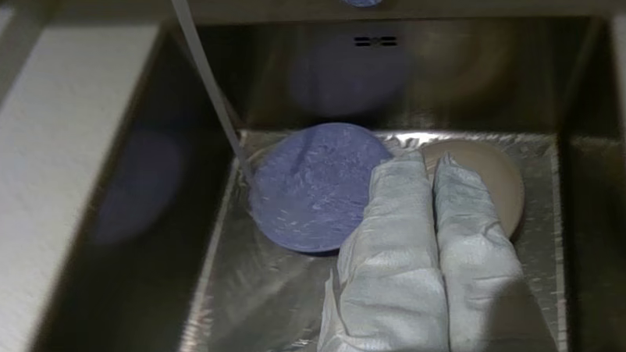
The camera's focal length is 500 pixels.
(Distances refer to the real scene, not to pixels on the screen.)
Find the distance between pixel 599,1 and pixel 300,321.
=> 49.1 cm
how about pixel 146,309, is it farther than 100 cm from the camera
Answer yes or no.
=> no
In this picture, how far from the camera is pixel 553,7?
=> 51.3 cm
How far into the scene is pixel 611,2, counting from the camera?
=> 49.5 cm
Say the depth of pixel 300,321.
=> 61.5 cm
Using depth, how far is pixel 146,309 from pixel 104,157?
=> 17.1 cm
